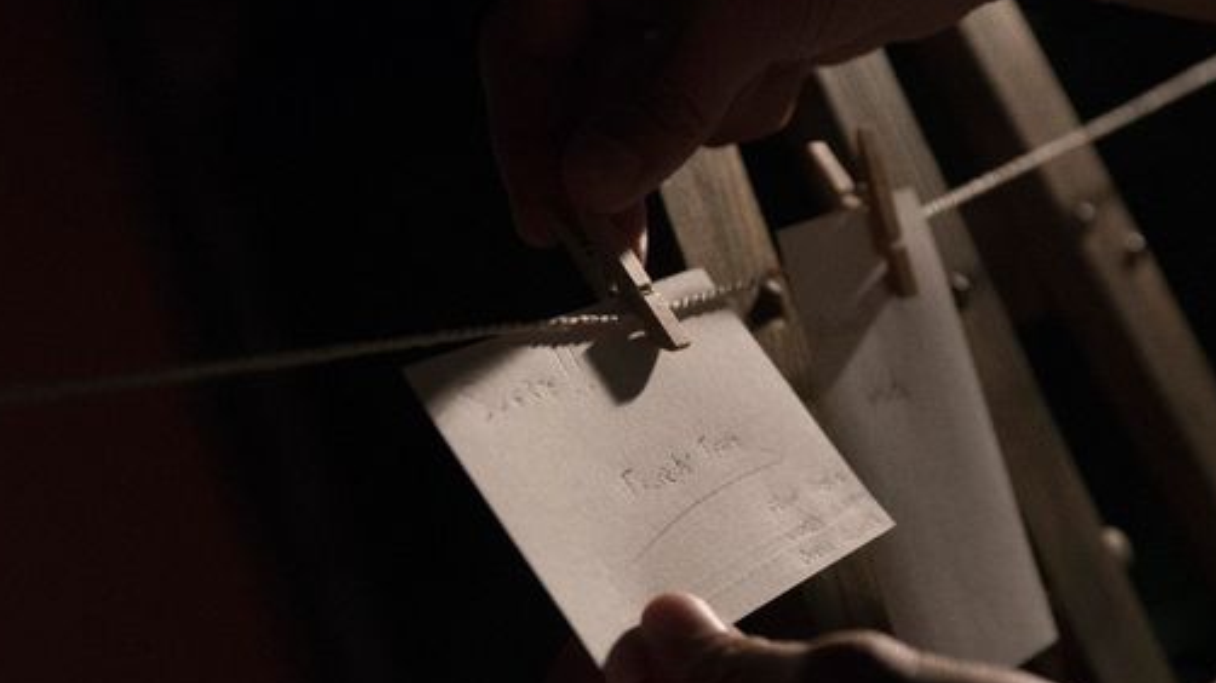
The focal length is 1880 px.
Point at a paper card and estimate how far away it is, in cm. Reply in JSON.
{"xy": [647, 466], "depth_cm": 44.0}
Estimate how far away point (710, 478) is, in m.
0.45
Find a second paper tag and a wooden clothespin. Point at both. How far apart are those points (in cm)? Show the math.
Second paper tag: pixel (916, 444), depth ≈ 51.3 cm
Wooden clothespin: pixel (885, 214), depth ≈ 51.8 cm
Offset across the image ≈ 6.4 cm
Depth offset = 51.8 − 51.3 = 0.5 cm
Distance = √(offset across the image² + depth offset²) = √(6.4² + 0.5²) = 6.4 cm
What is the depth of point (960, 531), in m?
0.51
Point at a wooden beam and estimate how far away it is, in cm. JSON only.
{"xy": [1025, 437], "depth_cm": 55.4}
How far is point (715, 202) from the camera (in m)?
0.51
